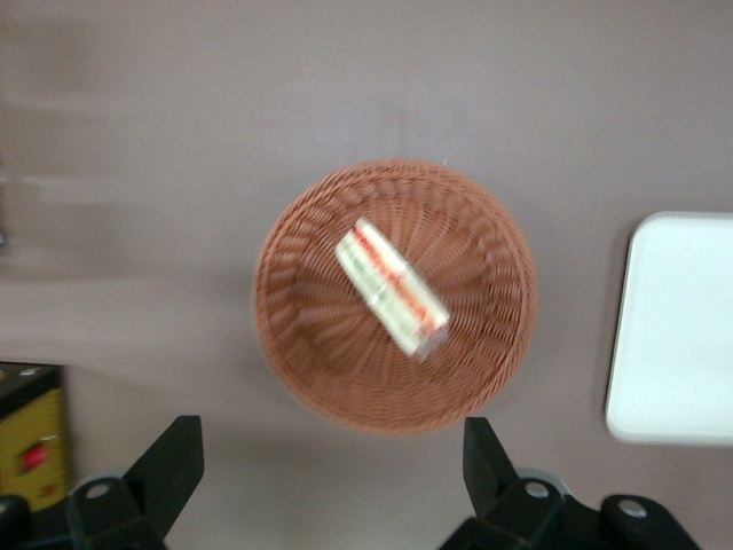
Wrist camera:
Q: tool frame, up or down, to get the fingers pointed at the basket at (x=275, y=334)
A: You'd move down.
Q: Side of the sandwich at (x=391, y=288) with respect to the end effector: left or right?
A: Easy: right.
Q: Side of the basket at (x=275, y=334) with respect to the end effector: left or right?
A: Easy: left.
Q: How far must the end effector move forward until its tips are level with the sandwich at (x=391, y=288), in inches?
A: Close to 10.0in.
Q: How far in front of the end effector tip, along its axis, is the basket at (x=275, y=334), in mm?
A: Looks like 308mm.
